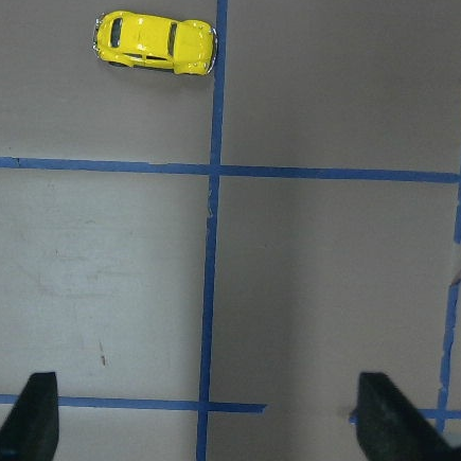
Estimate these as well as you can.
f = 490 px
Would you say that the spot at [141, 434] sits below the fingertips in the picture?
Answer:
yes
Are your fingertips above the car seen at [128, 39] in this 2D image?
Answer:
no
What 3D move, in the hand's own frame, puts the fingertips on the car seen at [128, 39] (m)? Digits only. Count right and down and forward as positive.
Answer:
[-0.046, -0.177, +0.294]
